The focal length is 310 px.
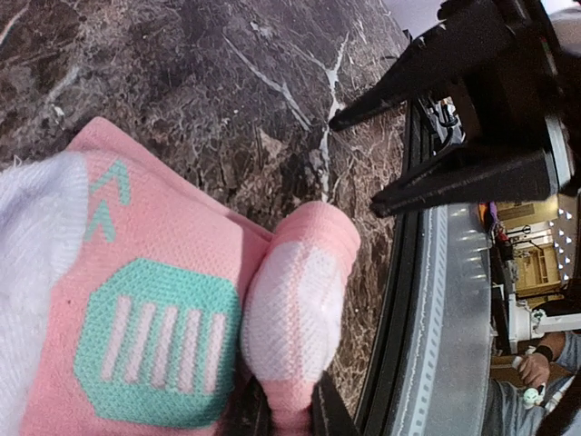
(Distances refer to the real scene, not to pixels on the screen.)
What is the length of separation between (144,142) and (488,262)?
75.2 centimetres

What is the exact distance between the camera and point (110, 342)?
6.4 centimetres

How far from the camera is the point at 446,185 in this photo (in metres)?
0.11

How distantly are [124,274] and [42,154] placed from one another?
0.05 meters

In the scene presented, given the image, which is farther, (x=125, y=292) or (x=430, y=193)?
(x=430, y=193)

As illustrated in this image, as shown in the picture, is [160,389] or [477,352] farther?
[477,352]

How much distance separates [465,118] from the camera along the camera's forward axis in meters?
0.14

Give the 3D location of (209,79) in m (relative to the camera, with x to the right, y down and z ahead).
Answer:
(-0.033, -0.062, 0.127)

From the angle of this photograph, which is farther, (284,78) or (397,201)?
(284,78)

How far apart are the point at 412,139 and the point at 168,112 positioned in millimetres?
294

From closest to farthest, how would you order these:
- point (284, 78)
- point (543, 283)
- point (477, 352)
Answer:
point (284, 78) → point (477, 352) → point (543, 283)

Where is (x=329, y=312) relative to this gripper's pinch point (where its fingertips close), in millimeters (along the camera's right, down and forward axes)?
(12, -23, 3)

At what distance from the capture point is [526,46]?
2.94 inches

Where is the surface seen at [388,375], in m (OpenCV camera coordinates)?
(0.072, 0.107, 0.188)

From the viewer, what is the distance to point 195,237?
8.5cm

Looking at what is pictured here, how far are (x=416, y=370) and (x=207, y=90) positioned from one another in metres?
0.24

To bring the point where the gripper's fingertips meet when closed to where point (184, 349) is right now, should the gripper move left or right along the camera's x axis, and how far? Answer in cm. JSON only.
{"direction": "left", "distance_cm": 2.8}

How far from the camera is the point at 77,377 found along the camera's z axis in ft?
0.19

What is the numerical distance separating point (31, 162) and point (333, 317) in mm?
105

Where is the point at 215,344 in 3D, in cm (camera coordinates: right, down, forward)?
(-1.9, 3.5, 8.0)

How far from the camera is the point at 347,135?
20.8 centimetres

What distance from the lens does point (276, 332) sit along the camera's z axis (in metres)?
0.08

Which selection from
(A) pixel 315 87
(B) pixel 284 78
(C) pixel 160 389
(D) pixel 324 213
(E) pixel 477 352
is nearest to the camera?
(C) pixel 160 389

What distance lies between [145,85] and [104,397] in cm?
10.4

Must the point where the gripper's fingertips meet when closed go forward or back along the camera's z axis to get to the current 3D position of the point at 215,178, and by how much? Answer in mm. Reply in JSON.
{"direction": "forward", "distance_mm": 30}

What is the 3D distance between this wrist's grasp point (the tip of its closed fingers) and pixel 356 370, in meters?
0.09

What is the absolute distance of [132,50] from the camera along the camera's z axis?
10.0 centimetres
